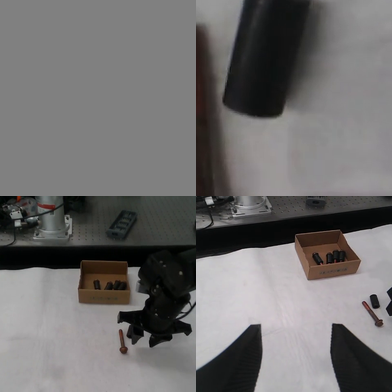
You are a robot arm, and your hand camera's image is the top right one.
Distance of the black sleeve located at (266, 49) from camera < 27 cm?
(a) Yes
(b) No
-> (a) Yes
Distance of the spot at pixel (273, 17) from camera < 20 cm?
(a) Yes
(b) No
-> (a) Yes
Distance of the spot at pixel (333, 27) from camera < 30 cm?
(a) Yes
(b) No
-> (a) Yes
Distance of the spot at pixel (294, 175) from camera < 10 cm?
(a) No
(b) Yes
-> (a) No
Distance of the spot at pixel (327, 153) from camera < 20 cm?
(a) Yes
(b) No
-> (a) Yes
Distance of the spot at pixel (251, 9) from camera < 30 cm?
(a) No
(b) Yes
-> (b) Yes
